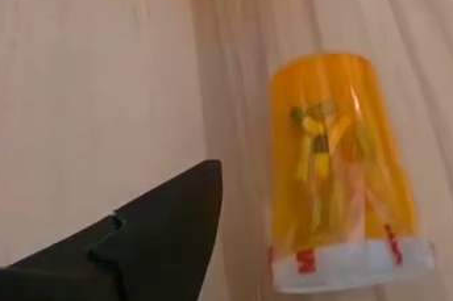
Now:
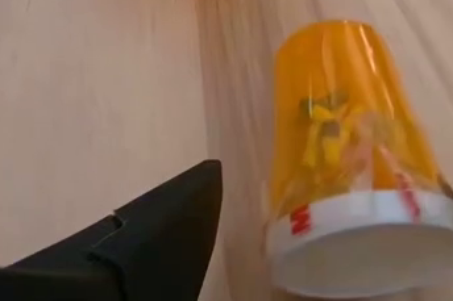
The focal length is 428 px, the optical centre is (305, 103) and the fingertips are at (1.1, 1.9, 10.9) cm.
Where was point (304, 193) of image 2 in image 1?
[308, 233]
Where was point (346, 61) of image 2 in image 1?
[341, 88]
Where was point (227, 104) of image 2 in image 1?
[223, 102]
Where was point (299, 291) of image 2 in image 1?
[297, 290]
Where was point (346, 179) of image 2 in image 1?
[344, 227]
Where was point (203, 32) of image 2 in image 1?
[199, 23]
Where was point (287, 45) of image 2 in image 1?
[285, 69]
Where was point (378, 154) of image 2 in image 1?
[370, 205]
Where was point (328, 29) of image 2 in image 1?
[326, 59]
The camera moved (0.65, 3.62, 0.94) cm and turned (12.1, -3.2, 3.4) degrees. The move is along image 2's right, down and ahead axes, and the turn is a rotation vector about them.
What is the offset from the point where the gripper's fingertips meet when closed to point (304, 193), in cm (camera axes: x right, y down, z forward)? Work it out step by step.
Same point in image 1: (308, 233)
Lens distortion: small
Without the rotation = (308, 233) rotated by (-12.1, 3.2, -3.4) degrees = (345, 339)
Disparity in y = 339 - 193 = 146 px
Pixels from centre = 339 - 103 = 236 px
Depth = (focal length × move down - pixels from centre × move ahead) / disparity = (428 × 3.62 - 236 × 0.94) / 146 = (1549.36 - 221.84) / 146 = 1327.52 / 146 = 9.1 cm
Right of the camera = (x - centre x) × depth / focal length = (304 - 305) × 9.1 / 428 = 0.0 cm
Down from the camera = (y - centre y) × depth / focal length = (193 - 103) × 9.1 / 428 = 1.9 cm
Offset = (right, down, depth) - fingertips = (0.0, 1.9, 9.1) - (1.1, 1.9, 10.9) = (-1.1, 0.0, -1.8) cm
Would the fingertips close on that exact spot? yes
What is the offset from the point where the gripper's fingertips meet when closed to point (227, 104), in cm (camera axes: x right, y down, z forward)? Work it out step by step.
Same point in image 1: (223, 102)
Lens distortion: small
Without the rotation = (223, 102) rotated by (-12.1, 3.2, -3.4) degrees = (249, 198)
Disparity in y = 198 - 104 = 94 px
Pixels from centre = 198 - 103 = 95 px
Depth = (focal length × move down - pixels from centre × move ahead) / disparity = (428 × 3.62 - 95 × 0.94) / 94 = (1549.36 - 89.3) / 94 = 1460.06 / 94 = 15.5 cm
Right of the camera = (x - centre x) × depth / focal length = (227 - 305) × 15.5 / 428 = -2.8 cm
Down from the camera = (y - centre y) × depth / focal length = (104 - 103) × 15.5 / 428 = 0.0 cm
Offset = (right, down, depth) - fingertips = (-2.8, 0.0, 15.5) - (1.1, 1.9, 10.9) = (-3.9, -1.9, 4.6) cm
Would the fingertips close on that exact spot? no
